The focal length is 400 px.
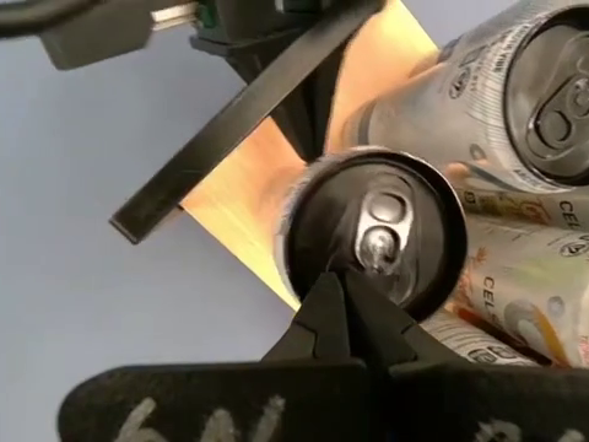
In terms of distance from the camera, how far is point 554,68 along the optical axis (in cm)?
11.8

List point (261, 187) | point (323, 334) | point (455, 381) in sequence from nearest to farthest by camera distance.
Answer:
point (455, 381) → point (323, 334) → point (261, 187)

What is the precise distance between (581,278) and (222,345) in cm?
23.2

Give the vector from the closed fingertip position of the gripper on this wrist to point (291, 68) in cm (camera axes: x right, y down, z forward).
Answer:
(-1.5, -6.7, 1.6)

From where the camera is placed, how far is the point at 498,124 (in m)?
0.120

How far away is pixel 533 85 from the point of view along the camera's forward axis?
119 millimetres

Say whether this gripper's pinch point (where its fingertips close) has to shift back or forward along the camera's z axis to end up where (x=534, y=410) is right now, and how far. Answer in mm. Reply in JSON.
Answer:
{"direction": "back", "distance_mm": 71}

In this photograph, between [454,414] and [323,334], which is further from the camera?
[323,334]

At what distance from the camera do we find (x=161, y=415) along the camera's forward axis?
1.48 inches

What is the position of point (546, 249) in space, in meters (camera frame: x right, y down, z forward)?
(0.107, 0.012, 0.164)

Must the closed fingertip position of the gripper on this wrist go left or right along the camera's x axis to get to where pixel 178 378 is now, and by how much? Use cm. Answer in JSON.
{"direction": "left", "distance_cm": 2.4}

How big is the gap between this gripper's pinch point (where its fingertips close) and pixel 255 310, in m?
0.200

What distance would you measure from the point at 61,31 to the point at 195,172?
52 millimetres

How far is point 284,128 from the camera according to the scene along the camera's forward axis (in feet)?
0.638

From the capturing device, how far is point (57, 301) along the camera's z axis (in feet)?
0.897

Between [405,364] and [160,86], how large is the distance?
0.877ft

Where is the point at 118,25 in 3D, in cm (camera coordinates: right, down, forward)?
(-5.0, -5.6, 11.4)

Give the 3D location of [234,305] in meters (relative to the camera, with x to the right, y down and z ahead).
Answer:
(-0.044, 0.062, 0.295)

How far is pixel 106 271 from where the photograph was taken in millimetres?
278

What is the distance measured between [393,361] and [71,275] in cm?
26.9

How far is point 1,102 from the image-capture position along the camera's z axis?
0.856 ft

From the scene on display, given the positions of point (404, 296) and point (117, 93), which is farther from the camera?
point (117, 93)

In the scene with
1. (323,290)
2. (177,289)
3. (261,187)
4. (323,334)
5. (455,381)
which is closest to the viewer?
(455,381)

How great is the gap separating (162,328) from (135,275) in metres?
0.043

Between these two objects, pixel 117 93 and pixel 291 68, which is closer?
pixel 291 68

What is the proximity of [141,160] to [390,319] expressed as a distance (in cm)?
24.4

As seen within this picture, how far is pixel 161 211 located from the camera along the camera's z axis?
0.118 m
